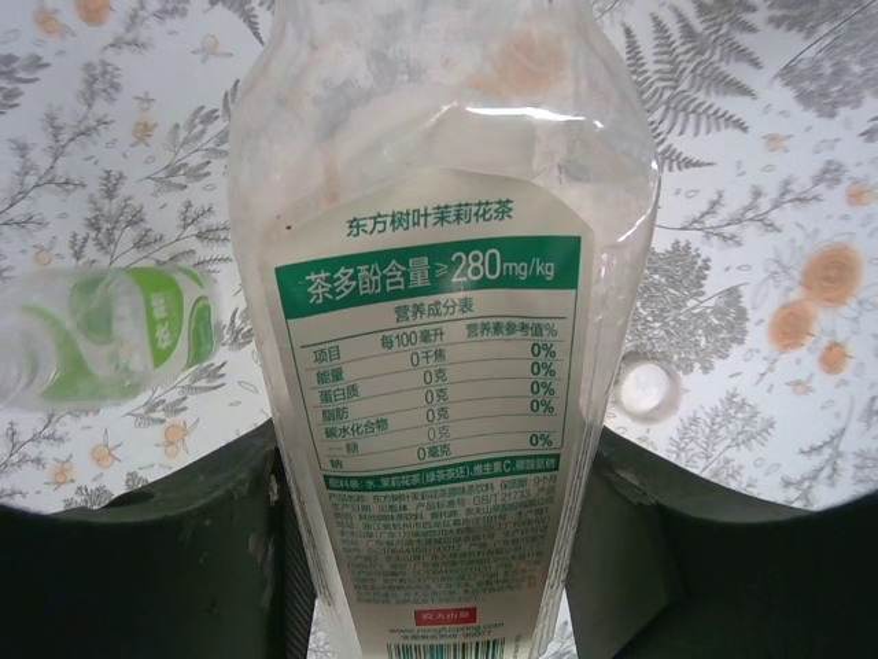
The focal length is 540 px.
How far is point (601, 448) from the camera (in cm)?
10.0
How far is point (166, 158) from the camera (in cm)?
31.4
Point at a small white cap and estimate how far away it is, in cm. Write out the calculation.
Position in the image: (648, 389)
Edges: (638, 421), (658, 361)
Size in the image = sqrt((658 - 638)**2 + (421 - 361)**2) = 63 px
True size ~ 4.1 cm
Distance from the camera = focal length * true size / size in the image = 540 * 4.1 / 63 = 35.1 cm
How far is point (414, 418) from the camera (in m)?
0.079
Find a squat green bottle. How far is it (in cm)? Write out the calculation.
Position in the image: (117, 337)
Edges: (106, 270), (108, 406)
Size in the image = sqrt((108 - 106)**2 + (406 - 270)**2) = 136 px
True size ~ 5.8 cm
Distance from the camera = focal length * true size / size in the image = 540 * 5.8 / 136 = 23.0 cm
